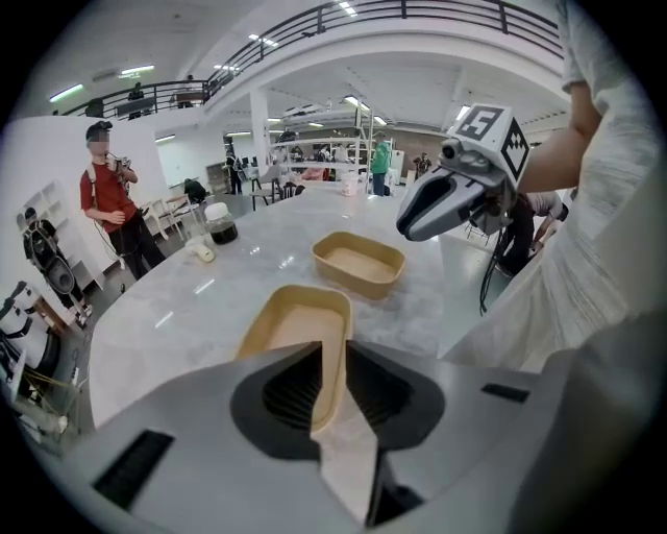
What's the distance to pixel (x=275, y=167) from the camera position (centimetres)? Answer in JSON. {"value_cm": 235.0}
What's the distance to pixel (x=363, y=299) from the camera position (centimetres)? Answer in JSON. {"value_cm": 26.1}
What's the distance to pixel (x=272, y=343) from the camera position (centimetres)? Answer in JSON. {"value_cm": 19.9}
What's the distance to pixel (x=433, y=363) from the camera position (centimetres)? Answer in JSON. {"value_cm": 6.3}
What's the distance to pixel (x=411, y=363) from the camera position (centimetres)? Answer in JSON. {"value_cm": 6.7}
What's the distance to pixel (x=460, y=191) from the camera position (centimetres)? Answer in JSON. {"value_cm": 13.7}
